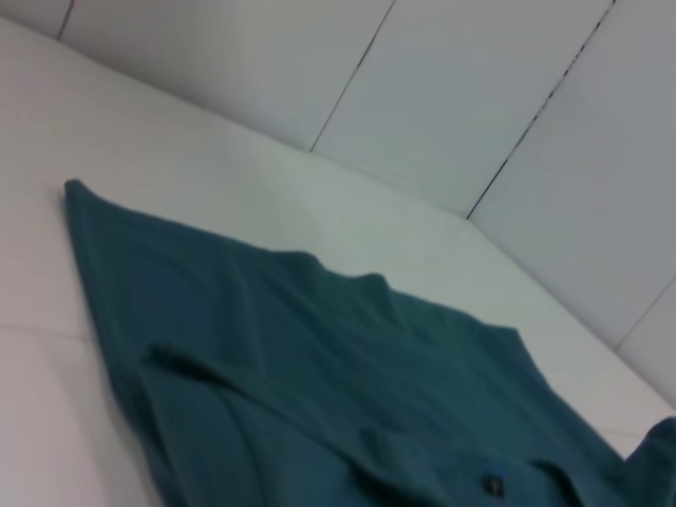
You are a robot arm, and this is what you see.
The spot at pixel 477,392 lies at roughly 58 centimeters from the camera.
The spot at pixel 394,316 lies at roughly 61 centimeters from the camera.
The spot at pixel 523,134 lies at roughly 119 centimeters from the camera.
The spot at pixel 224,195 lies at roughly 66 centimeters from the camera.
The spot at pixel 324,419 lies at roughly 40 centimeters from the camera.
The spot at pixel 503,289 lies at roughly 94 centimeters from the camera.
